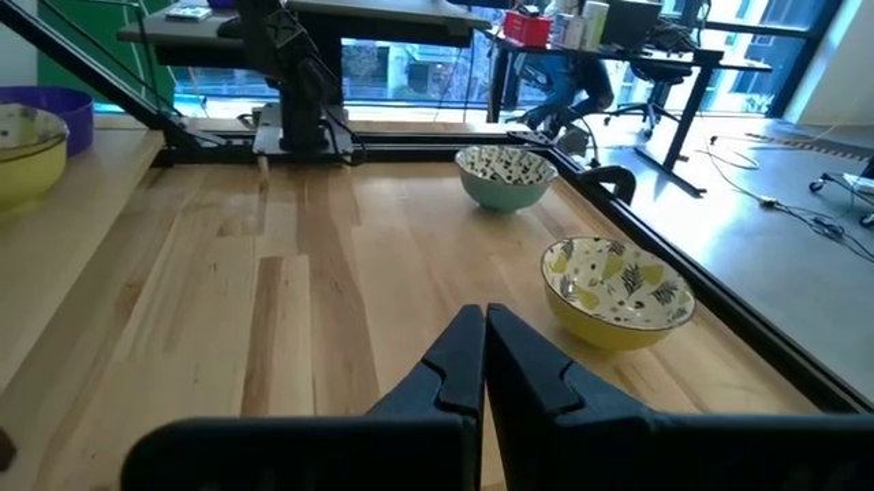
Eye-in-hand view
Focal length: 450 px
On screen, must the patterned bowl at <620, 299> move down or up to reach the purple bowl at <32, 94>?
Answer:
up
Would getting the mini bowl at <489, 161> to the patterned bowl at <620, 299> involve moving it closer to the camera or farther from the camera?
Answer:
closer
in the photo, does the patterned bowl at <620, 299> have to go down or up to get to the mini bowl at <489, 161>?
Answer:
up
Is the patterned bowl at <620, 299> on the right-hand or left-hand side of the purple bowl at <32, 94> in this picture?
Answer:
right
